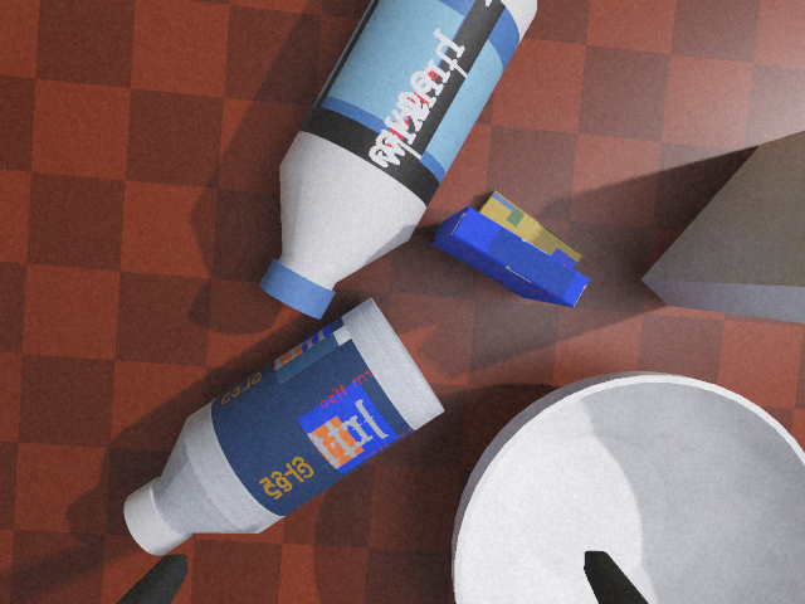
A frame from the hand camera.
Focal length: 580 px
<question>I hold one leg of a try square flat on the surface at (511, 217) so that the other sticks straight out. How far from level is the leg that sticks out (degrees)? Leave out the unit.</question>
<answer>90</answer>
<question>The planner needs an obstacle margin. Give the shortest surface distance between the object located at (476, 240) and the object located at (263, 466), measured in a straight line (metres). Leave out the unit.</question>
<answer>0.039</answer>
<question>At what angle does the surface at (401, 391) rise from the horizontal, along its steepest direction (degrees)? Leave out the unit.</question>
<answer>13</answer>
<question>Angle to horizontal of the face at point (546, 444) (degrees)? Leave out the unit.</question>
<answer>31</answer>
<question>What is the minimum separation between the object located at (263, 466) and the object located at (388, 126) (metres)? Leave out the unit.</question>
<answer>0.004</answer>
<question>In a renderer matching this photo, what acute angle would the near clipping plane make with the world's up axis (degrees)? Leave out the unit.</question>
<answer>85</answer>
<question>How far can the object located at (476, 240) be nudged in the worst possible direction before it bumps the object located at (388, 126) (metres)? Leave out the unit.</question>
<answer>0.011</answer>
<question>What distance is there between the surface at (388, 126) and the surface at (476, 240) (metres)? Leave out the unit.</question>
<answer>0.055</answer>
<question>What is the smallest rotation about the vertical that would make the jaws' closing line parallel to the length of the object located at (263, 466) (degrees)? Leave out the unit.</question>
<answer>32</answer>
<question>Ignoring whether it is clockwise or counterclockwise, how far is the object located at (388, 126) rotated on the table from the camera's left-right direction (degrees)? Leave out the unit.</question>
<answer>61</answer>
